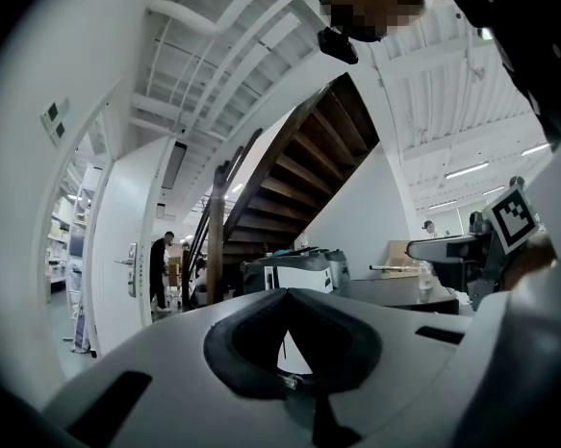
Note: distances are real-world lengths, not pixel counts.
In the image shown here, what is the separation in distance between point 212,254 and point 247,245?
63.7 cm

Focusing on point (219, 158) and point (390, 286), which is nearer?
point (390, 286)

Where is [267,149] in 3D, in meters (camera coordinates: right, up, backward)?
(-0.125, 0.716, -1.291)

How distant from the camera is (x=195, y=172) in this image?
229.7 centimetres

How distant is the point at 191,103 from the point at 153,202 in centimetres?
112.0

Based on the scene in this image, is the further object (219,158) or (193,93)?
(219,158)

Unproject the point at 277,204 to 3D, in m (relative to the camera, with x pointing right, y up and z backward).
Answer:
(-0.038, 0.250, -1.823)

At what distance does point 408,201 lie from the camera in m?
1.73

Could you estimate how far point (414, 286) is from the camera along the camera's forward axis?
1.745ft

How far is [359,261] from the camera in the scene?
178.6 cm

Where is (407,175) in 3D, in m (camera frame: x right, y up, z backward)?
(2.773, 1.041, -2.429)

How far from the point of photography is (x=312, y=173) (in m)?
1.72

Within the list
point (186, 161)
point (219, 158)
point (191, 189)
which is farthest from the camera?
point (191, 189)

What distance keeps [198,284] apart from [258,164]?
1790 millimetres

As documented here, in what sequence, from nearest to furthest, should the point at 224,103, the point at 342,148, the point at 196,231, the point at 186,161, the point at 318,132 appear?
the point at 224,103, the point at 318,132, the point at 342,148, the point at 186,161, the point at 196,231

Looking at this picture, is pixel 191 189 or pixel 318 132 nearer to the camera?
pixel 318 132

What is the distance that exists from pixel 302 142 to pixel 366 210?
1247 millimetres

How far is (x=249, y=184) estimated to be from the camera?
1429 millimetres

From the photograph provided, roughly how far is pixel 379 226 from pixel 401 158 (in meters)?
1.26

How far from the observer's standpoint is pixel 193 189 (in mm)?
2697

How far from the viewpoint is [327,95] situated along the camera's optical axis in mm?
980

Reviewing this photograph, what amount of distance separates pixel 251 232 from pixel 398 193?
2.05m

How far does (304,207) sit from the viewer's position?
2146mm
